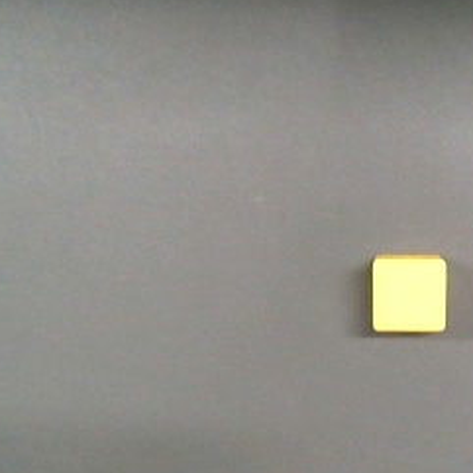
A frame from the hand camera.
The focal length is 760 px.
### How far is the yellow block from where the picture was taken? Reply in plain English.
It's roughly 521 millimetres from the lens.

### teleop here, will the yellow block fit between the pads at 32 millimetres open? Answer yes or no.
No

